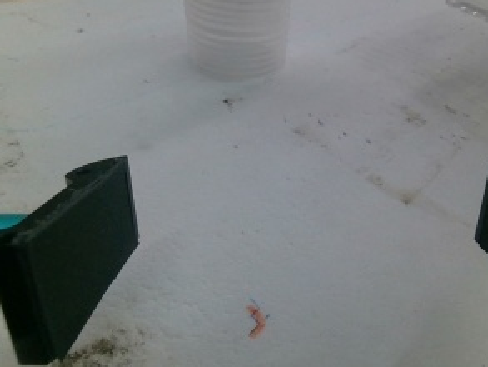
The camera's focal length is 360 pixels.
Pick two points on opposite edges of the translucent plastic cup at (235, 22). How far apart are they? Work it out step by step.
Physical span: about 6.5 cm
Opposite edges: (187, 22), (287, 22)
Span in pixels = 287 - 187 = 100 px
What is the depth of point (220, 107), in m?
0.22
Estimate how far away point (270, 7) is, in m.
0.22
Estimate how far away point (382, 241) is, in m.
0.15
